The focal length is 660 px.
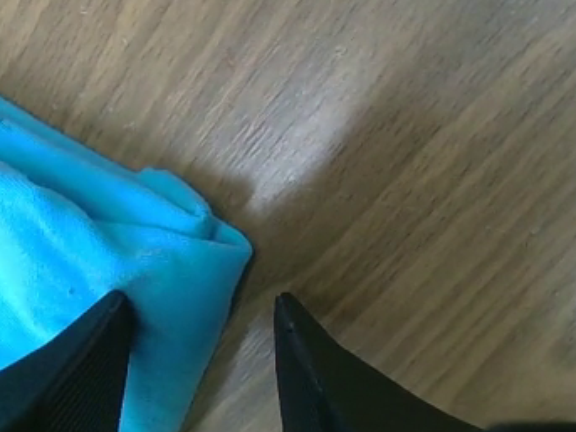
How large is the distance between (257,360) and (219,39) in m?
0.077

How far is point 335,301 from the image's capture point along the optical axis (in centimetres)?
15.3

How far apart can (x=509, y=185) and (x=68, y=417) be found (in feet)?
0.312

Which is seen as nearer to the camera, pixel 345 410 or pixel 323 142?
pixel 345 410

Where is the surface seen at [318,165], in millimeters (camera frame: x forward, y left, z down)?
(147, -6, -11)

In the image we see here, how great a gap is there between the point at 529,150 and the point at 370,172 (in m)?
0.032

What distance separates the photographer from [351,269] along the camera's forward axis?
15.0cm

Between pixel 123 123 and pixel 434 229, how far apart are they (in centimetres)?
7.7

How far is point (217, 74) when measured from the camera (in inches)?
5.86

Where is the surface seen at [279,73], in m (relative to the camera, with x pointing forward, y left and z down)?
(0.145, 0.002, -0.031)

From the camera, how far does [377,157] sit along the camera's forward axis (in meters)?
0.143

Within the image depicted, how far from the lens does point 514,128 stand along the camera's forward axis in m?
0.134

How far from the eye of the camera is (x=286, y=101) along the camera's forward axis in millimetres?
146

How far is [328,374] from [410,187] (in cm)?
5.9

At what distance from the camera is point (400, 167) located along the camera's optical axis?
0.465 ft

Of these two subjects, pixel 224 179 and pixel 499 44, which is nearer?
pixel 499 44

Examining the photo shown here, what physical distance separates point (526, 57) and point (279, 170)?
55mm

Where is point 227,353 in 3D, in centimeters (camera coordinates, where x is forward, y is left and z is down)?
(16.5, 1.5, 3.5)

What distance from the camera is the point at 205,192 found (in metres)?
0.156

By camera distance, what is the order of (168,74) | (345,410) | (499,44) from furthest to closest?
(168,74) → (499,44) → (345,410)

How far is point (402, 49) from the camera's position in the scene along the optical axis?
0.136 meters

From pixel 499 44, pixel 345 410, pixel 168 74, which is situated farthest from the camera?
pixel 168 74
